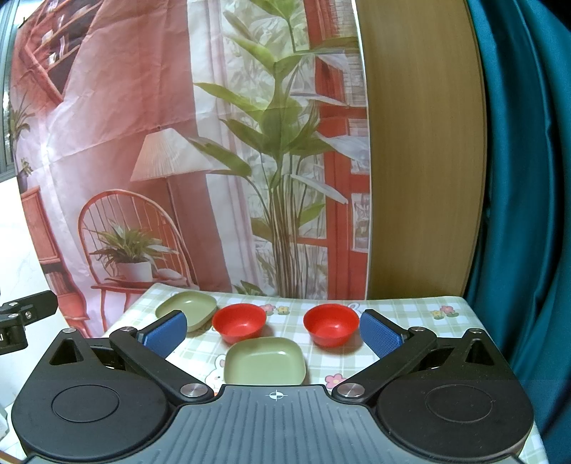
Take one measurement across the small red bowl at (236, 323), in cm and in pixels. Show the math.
True size ≈ 11.7 cm
Edge pixels: (214, 328), (266, 315)
Size in pixels = √((266 - 214)² + (328 - 315)²) = 54 px
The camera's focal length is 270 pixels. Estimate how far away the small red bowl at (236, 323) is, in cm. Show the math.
Distance = focal length · true size / size in pixels = 270 · 11.7 / 54 = 58.5 cm
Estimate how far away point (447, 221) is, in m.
0.571
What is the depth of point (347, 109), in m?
0.512
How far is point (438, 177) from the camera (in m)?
0.541
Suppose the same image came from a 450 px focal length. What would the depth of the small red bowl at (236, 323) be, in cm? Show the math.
Distance = focal length · true size / size in pixels = 450 · 11.7 / 54 = 97.5 cm
